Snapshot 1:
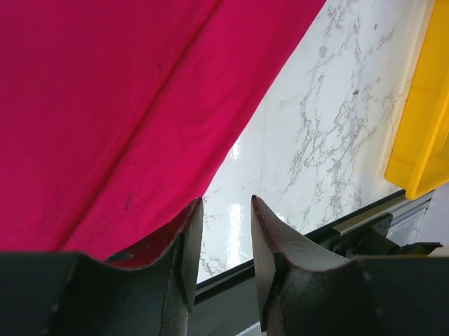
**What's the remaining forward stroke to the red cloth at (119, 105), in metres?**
0.099 meters

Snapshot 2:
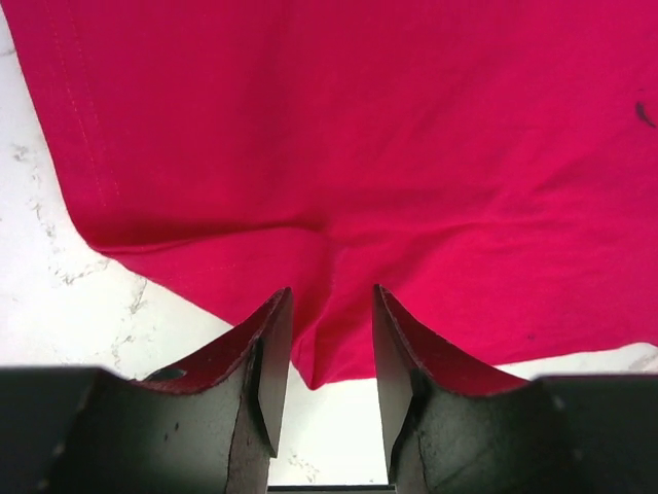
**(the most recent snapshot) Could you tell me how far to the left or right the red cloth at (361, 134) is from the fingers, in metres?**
right by 0.014 meters

